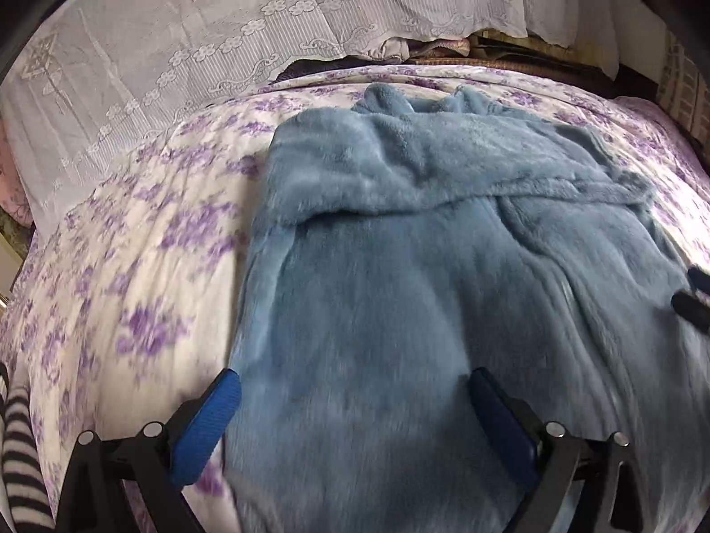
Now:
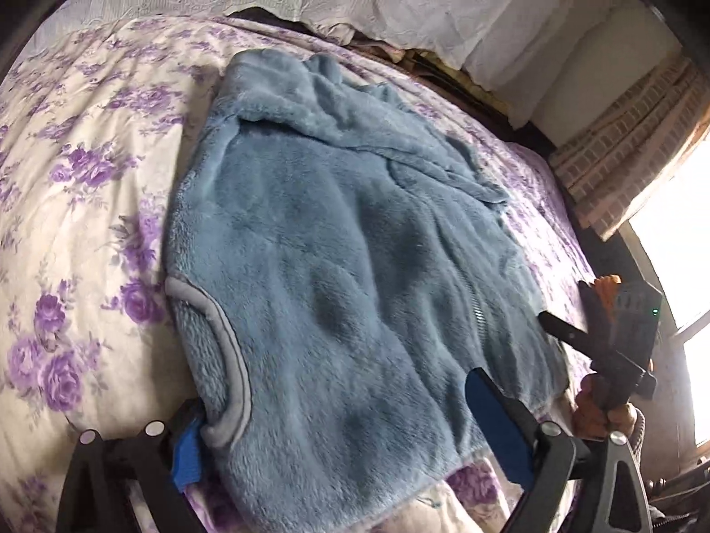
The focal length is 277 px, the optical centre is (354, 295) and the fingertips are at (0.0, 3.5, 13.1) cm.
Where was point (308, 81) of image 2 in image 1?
[363, 130]
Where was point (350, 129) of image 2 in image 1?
[430, 179]
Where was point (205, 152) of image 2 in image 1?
[251, 294]
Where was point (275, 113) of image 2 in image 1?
[322, 205]
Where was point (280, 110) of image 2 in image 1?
[325, 199]
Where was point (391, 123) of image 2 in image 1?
[483, 143]
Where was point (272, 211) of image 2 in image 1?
[338, 356]
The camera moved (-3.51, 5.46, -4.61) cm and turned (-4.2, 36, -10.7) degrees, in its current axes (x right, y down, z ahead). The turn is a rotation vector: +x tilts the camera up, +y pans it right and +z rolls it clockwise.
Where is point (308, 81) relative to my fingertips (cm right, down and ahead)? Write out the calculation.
In image 1: (363, 130)
Lens distortion: too large to triangulate
Estimated depth ≈ 20.6 cm
Right of the camera ≈ -4.4 cm
Down from the camera ≈ -20.7 cm
From the fingertips = (right, down, depth) - fingertips = (-4.4, -20.7, 20.6) - (0.0, 3.5, 13.1) = (-4.4, -24.2, 7.5) cm
If I closed now, would that point be between the fingertips? no
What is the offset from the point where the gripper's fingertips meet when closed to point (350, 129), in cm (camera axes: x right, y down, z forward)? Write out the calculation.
In image 1: (430, 179)
Lens distortion: too large to triangulate
Estimated depth ≈ 20.1 cm
Right of the camera ≈ -0.3 cm
Down from the camera ≈ -13.8 cm
From the fingertips = (right, down, depth) - fingertips = (-0.3, -13.8, 20.1) - (0.0, 3.5, 13.1) = (-0.3, -17.3, 7.0) cm
If I closed now, would that point be between the fingertips? no
